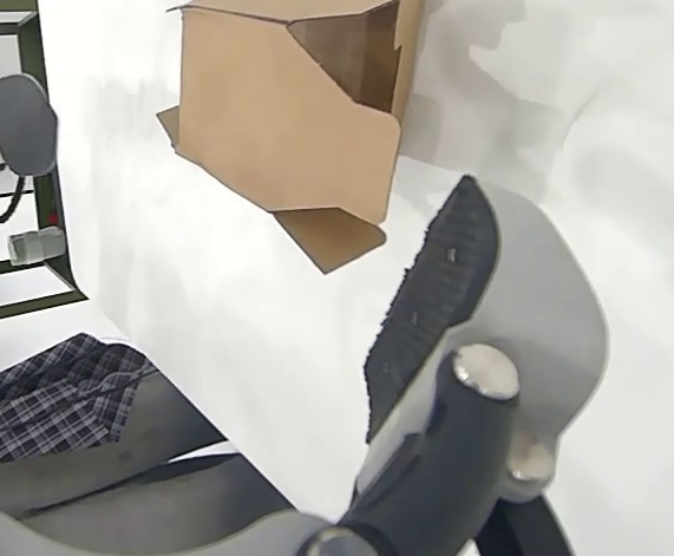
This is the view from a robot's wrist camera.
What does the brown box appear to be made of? It appears to be made of cardboard.
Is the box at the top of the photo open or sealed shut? It is open, with its flaps spread out.
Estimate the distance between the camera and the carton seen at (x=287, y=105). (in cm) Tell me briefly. 21.4 cm, roughly.
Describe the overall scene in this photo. A brown box sits on a white surface, with part of a gripper reaching in from the bottom right. At the lower left, someone's legs in grey trousers and some dark plaid fabric are visible beside the surface. A dark green frame and some grey equipment appear at the left edge.
